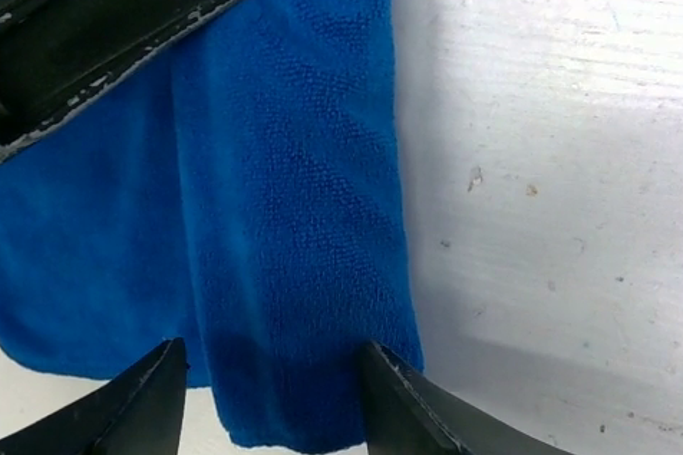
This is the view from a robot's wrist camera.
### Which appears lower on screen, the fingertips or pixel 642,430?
Pixel 642,430

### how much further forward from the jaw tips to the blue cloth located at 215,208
34 mm

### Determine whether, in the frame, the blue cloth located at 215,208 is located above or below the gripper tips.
Above

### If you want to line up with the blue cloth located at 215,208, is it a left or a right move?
Left

